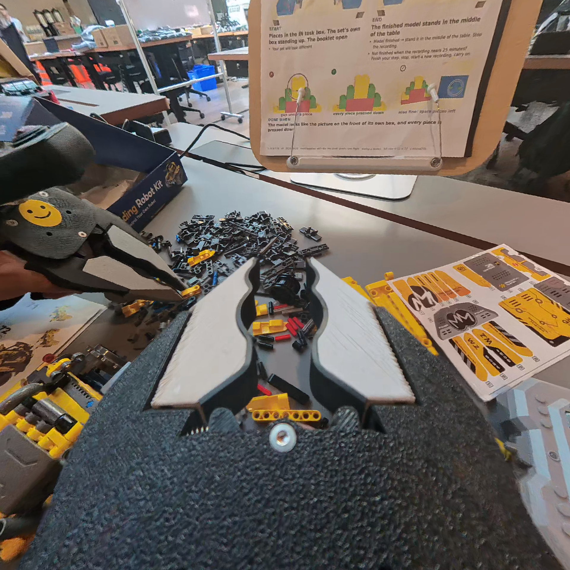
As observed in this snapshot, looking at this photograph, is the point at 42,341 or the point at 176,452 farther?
the point at 42,341

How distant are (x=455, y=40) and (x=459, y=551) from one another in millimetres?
454

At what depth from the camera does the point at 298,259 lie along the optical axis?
12.50 inches

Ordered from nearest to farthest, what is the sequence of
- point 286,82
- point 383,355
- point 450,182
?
point 383,355, point 286,82, point 450,182

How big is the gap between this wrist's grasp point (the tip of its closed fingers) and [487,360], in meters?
0.207

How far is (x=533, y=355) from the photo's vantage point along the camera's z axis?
21.3 cm

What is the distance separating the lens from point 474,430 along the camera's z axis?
0.057 m

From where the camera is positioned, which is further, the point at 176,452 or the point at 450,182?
the point at 450,182

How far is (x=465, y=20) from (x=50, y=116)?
1.603 ft

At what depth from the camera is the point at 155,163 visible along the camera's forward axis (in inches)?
16.60

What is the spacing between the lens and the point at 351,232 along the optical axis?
353mm

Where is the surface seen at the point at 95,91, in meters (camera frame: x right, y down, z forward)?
(-0.794, -0.811, 1.001)

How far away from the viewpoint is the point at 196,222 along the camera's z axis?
1.250ft

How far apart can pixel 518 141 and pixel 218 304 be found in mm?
2952

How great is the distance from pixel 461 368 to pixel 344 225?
23.7 cm

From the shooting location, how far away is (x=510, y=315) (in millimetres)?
242

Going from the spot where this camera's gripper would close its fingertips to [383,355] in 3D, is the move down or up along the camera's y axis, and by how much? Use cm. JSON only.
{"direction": "down", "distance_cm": 3.7}

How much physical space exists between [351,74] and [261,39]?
0.435 ft

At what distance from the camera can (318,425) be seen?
188mm

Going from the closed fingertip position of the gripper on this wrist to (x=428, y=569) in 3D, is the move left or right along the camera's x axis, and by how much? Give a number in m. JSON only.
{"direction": "right", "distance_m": 0.022}

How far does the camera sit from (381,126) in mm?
328

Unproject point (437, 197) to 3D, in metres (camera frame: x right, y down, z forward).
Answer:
(0.252, -0.145, 0.396)

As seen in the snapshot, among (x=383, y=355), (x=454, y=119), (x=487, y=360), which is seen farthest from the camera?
(x=454, y=119)

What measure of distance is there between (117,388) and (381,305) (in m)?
0.230

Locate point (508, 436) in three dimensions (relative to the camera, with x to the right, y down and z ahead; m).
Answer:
(0.161, 0.109, 0.173)

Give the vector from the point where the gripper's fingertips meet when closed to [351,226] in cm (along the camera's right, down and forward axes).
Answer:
(10.1, -7.5, 21.0)

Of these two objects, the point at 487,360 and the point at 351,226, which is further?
the point at 351,226
